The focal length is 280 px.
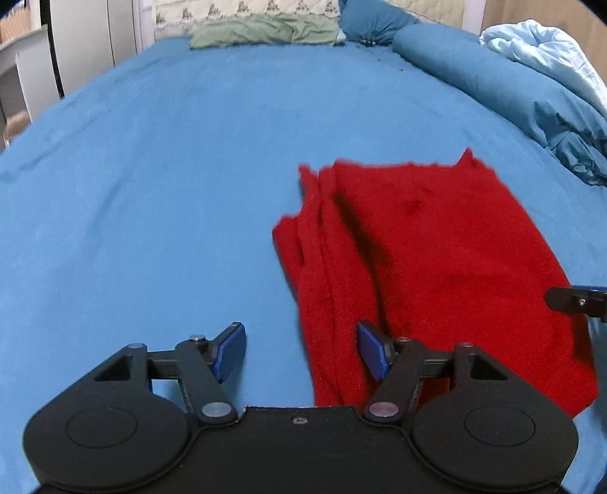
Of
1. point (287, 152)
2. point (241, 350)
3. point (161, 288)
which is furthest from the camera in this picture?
point (287, 152)

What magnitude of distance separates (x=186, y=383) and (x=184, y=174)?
0.219m

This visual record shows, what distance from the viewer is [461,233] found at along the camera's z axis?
0.558ft

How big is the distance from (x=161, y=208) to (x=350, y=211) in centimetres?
15.3

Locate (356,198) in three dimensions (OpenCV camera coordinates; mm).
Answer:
(34, -38, 165)

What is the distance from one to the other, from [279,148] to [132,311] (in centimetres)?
21.1

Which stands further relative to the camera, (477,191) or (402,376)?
(477,191)

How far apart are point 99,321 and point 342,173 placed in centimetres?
18.9

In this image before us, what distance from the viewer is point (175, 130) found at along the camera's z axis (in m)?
0.305

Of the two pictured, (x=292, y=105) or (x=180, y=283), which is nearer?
(x=180, y=283)

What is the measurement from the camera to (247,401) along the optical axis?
0.414ft

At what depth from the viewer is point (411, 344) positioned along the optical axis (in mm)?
95

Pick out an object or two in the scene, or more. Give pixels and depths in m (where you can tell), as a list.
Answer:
- green cloth (262,32): 0.812 m
- rolled blue duvet (512,87)
- blue bed sheet (151,182): 0.232 m
- red knit garment (429,251): 0.149 m
- pale blue blanket (546,53)

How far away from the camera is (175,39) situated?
0.938 m

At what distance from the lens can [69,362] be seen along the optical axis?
0.123 m

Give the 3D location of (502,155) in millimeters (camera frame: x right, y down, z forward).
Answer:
(321, -167, 336)

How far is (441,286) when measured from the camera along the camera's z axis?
0.449 ft

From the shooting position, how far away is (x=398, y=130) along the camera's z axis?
0.335m
